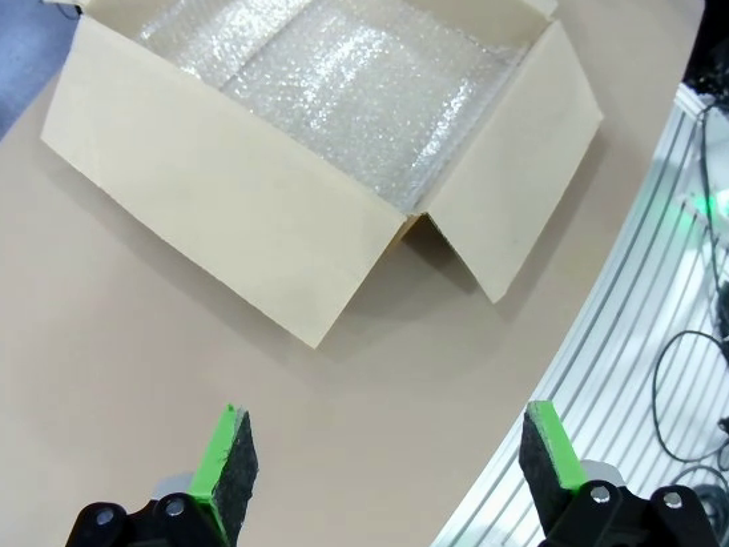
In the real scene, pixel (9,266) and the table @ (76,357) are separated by 12 cm, point to point.
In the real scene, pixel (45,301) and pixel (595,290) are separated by 65 cm, point to point.
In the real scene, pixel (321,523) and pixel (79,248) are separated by 33 cm, point to point.
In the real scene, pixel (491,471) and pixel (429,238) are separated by 30 cm, point to point.
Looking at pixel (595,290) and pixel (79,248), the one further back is pixel (595,290).
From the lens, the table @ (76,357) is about 38 cm away.
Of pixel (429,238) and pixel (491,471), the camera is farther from pixel (491,471).
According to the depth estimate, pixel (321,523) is 38 cm from the camera.
